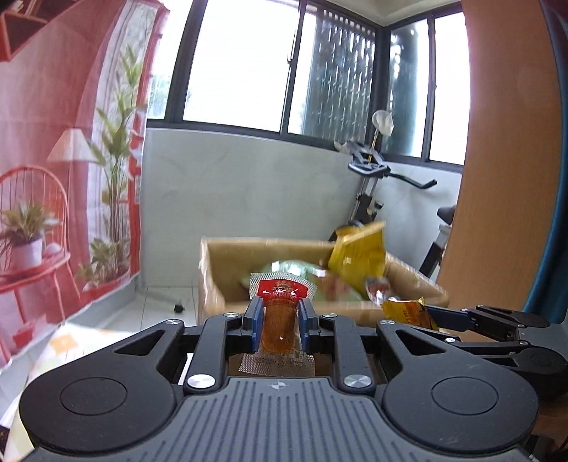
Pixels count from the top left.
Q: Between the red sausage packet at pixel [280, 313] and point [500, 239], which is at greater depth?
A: Point [500, 239]
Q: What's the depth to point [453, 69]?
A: Approximately 1063 millimeters
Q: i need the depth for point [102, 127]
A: Approximately 737 millimeters
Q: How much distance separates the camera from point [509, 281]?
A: Approximately 418 millimeters
